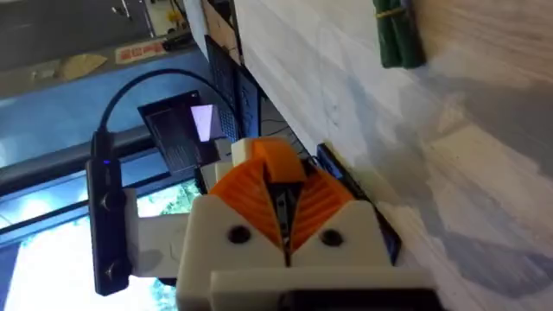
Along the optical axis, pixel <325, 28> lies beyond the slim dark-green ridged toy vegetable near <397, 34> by 139mm.
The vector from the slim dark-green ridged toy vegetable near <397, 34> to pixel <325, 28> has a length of 156mm.
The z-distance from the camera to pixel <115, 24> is 5084mm.
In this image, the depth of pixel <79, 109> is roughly 2956mm.
